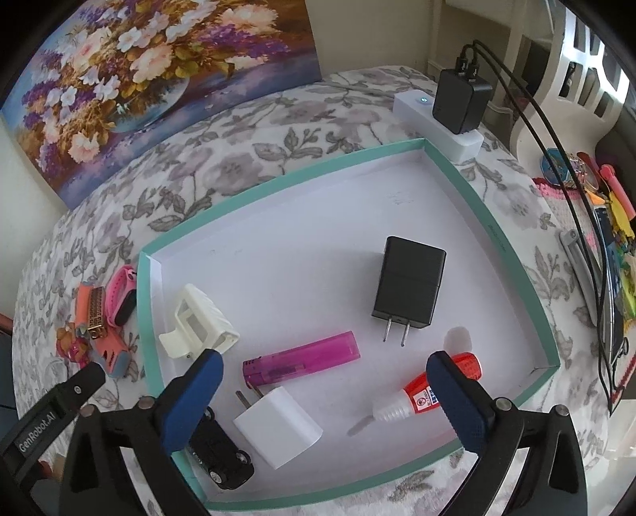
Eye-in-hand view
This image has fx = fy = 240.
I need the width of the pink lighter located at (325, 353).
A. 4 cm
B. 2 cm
B.
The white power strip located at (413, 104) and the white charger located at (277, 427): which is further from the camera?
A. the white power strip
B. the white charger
A.
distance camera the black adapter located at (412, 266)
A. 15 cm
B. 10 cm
A.
